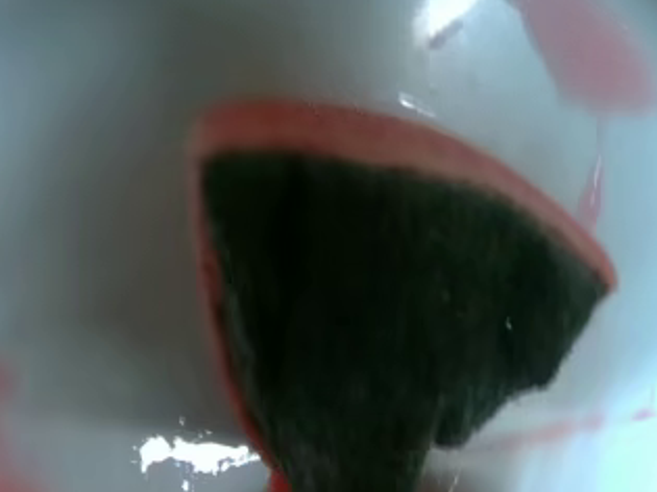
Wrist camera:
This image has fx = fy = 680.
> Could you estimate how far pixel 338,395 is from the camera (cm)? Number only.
7.2
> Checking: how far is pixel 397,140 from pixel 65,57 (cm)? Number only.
4.4
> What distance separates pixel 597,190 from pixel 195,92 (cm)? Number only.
5.9
